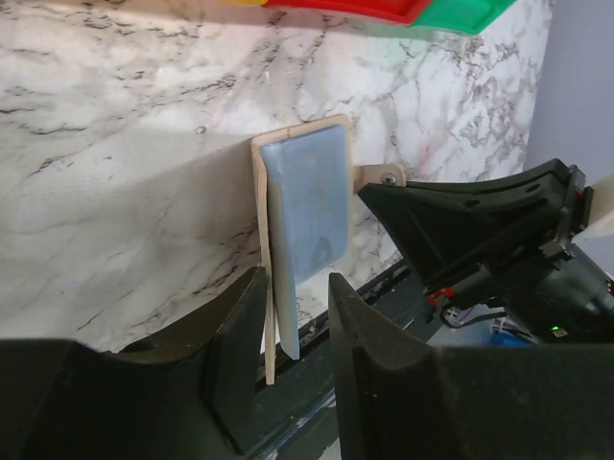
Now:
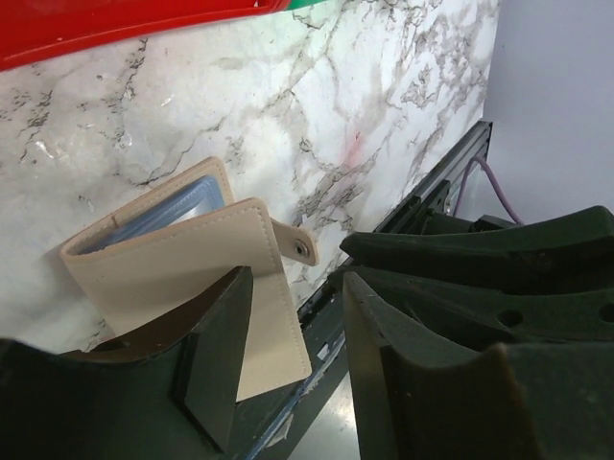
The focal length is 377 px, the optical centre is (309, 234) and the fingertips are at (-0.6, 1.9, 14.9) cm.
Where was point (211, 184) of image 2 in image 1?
[341, 134]
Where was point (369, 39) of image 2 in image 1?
[443, 77]
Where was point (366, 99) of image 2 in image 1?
[436, 122]
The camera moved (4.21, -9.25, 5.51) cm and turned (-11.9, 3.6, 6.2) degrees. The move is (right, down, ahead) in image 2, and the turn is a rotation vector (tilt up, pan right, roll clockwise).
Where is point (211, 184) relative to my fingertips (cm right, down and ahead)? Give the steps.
Same point in image 1: (341, 134)
Lens distortion: small
Without the rotation = (341, 134) rotated by (11.9, -3.6, -6.2) degrees = (303, 43)
Parallax in y = 43 - 184 = -141 px
Pixels from centre = 43 - 234 = -191 px
Depth = (focal length * move down - pixels from centre * move ahead) / parallax = (377 * (-9.25) - (-191) * 5.51) / (-141) = (-3487.25 - (-1052.41)) / (-141) = -2434.84 / (-141) = 17.3 cm
Right of the camera = (x - centre x) * depth / focal length = (211 - 309) * 17.3 / 377 = -4.5 cm
Down from the camera = (y - centre y) * depth / focal length = (184 - 234) * 17.3 / 377 = -2.3 cm
Offset = (right, down, depth) - fingertips = (-4.5, -2.3, 17.3) - (-0.6, 1.9, 14.9) = (-3.9, -4.2, 2.4) cm
Between the fingers? no
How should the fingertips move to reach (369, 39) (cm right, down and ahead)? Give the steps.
Same point in image 1: (443, 77)
Lens distortion: small
Without the rotation = (443, 77) rotated by (11.9, -3.6, -6.2) degrees = (408, -35)
Parallax in y = -35 - 39 = -74 px
Pixels from centre = -35 - 234 = -269 px
Depth = (focal length * move down - pixels from centre * move ahead) / parallax = (377 * (-9.25) - (-269) * 5.51) / (-74) = (-3487.25 - (-1482.19)) / (-74) = -2005.06 / (-74) = 27.1 cm
Right of the camera = (x - centre x) * depth / focal length = (369 - 309) * 27.1 / 377 = 4.3 cm
Down from the camera = (y - centre y) * depth / focal length = (39 - 234) * 27.1 / 377 = -14.0 cm
Offset = (right, down, depth) - fingertips = (4.3, -14.0, 27.1) - (-0.6, 1.9, 14.9) = (4.9, -15.9, 12.2) cm
Between the fingers? no
